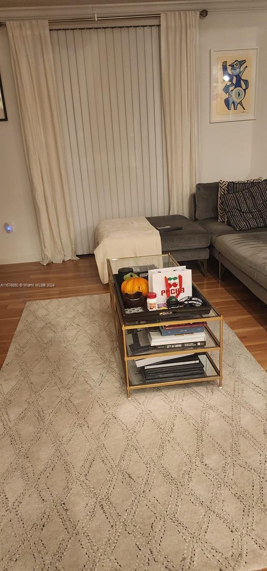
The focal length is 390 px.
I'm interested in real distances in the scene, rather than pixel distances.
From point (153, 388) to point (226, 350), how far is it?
575 mm

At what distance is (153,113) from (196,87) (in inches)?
20.6

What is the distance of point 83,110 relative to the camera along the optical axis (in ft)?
13.8

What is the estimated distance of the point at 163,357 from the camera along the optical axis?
2.04 meters

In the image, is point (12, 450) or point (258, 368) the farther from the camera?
point (258, 368)

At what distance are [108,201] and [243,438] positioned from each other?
3.35 metres

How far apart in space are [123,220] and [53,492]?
10.1 feet

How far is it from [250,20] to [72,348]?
3918 mm

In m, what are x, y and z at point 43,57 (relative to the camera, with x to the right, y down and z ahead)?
(-0.90, -2.29, 3.90)

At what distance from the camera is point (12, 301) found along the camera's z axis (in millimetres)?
3455

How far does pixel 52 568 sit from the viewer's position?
1248 mm

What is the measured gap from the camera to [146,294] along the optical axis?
218 cm

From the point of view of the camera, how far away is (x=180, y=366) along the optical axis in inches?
81.4

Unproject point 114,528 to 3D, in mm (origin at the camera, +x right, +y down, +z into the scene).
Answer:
(-66, 849, 1359)

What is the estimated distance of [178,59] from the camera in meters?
4.05

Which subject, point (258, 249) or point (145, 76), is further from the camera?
point (145, 76)

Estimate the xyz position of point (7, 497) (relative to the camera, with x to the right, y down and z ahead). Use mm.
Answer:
(-489, 826, 1517)

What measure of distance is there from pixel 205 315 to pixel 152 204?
112 inches

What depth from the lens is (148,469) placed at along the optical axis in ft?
5.25

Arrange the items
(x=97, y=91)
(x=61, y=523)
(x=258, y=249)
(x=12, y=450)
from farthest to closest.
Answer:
(x=97, y=91)
(x=258, y=249)
(x=12, y=450)
(x=61, y=523)

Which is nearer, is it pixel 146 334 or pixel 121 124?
pixel 146 334

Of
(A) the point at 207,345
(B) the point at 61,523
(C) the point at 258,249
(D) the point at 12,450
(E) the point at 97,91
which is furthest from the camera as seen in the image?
(E) the point at 97,91

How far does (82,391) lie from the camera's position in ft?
7.06
